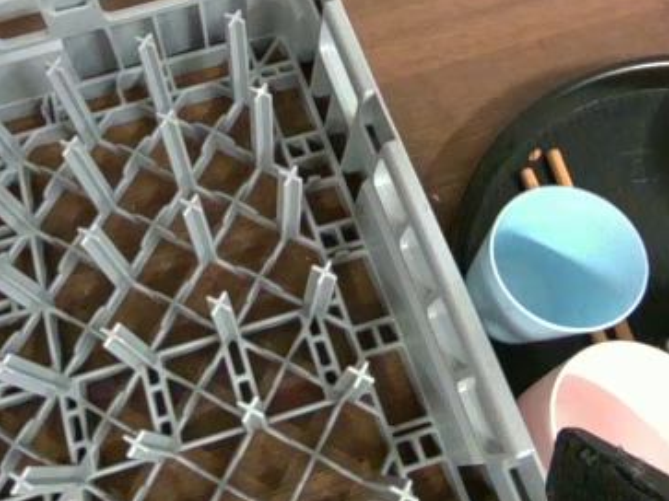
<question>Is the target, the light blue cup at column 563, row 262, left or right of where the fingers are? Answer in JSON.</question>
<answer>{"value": "right"}</answer>
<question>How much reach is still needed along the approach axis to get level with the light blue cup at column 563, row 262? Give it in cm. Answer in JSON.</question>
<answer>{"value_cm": 23.3}</answer>
